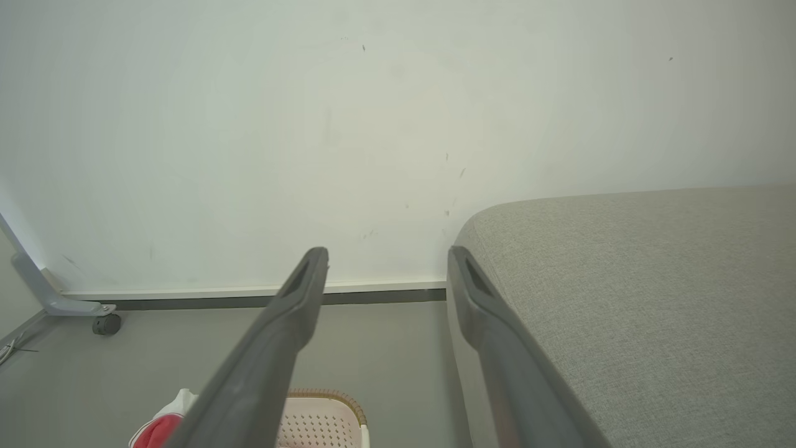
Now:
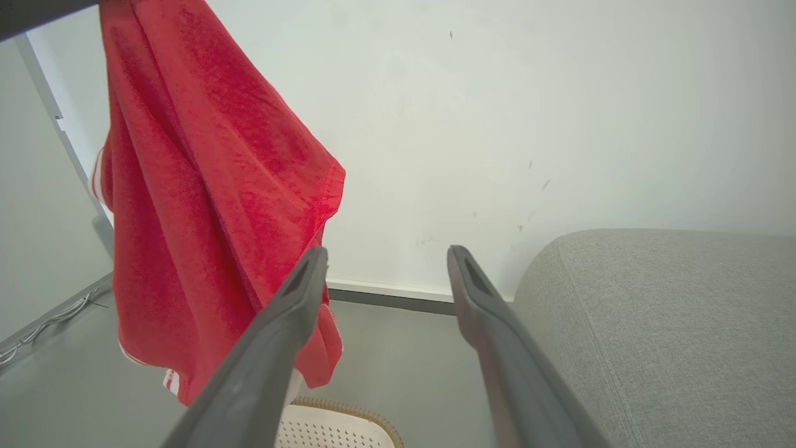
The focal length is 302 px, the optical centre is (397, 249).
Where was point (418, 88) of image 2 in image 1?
[339, 96]
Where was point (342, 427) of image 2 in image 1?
[307, 412]
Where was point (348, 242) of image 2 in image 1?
[292, 247]
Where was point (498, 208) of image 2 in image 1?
[425, 197]
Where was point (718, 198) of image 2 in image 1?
[597, 169]
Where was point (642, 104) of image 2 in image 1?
[527, 99]
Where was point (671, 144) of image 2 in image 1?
[554, 129]
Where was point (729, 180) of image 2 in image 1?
[603, 154]
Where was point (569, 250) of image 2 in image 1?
[482, 223]
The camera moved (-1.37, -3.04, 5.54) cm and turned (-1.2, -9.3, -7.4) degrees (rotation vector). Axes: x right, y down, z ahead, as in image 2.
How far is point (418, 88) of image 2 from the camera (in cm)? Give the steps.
Same point in image 1: (339, 96)
Lens distortion: small
With the camera's turn undone = (339, 96) rotated by (1.2, 9.3, 7.4) degrees = (409, 87)
Shift in x = 409 - 418 = -9 px, too small to triangulate
Depth ≈ 51.6 cm
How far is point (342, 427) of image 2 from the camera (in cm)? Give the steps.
Same point in image 1: (307, 412)
Lens distortion: small
With the camera's turn undone = (307, 412) rotated by (1.2, 9.3, 7.4) degrees = (340, 389)
Shift in y = 389 - 427 = -38 px
Pixels from centre = 389 - 249 = 140 px
Depth = (focal length * move down - pixels from centre * move ahead) / shift = (302 * (-3.04) - 140 * 5.54) / (-38) = (-918.08 - 775.6) / (-38) = -1693.68 / (-38) = 44.6 cm
